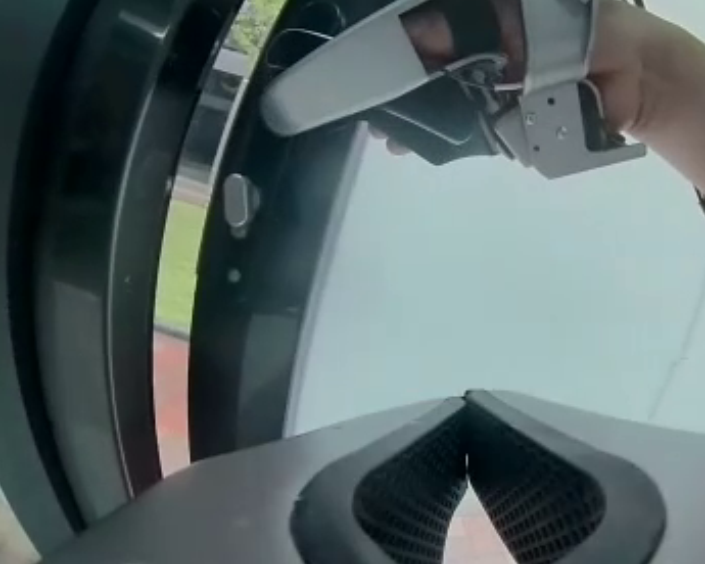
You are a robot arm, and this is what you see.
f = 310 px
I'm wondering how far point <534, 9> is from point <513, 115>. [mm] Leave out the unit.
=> 42
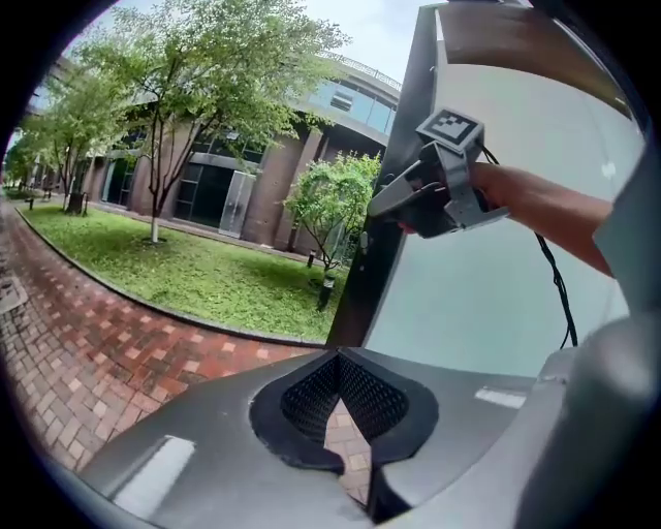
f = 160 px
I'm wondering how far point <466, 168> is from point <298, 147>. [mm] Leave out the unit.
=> 6908
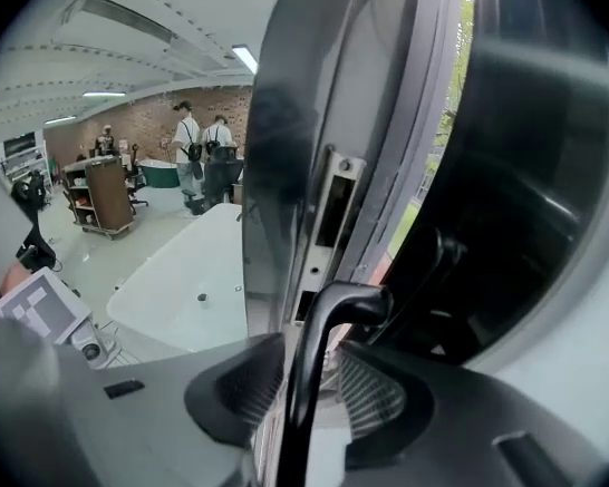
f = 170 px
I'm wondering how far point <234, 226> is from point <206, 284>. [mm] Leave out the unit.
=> 627
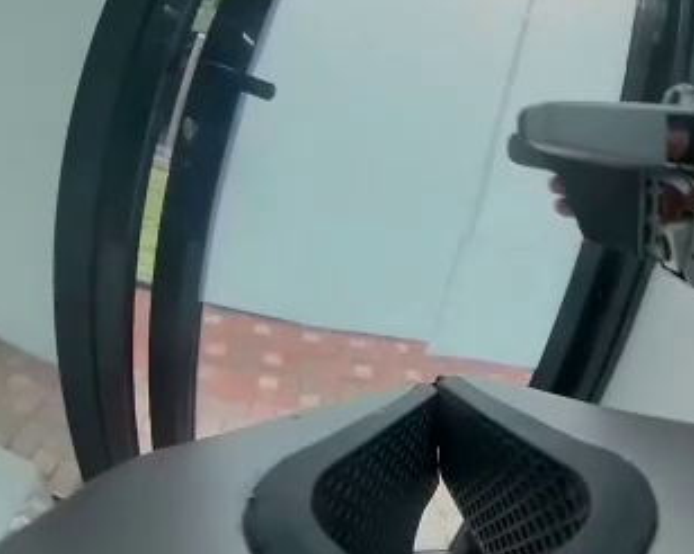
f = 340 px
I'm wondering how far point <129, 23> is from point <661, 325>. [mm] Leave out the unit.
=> 942
